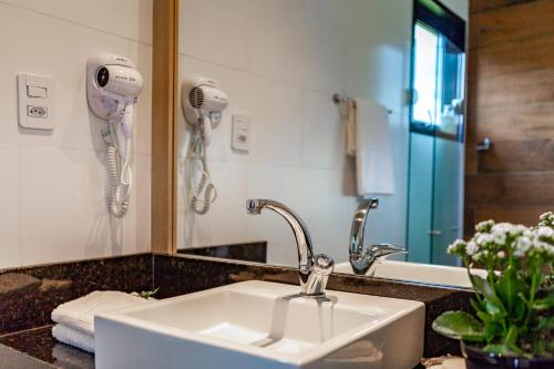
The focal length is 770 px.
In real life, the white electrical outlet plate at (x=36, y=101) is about 0.1 m long.
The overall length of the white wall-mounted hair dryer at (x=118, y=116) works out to 0.3 m.
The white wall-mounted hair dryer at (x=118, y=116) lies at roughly 1.6 m from the camera.
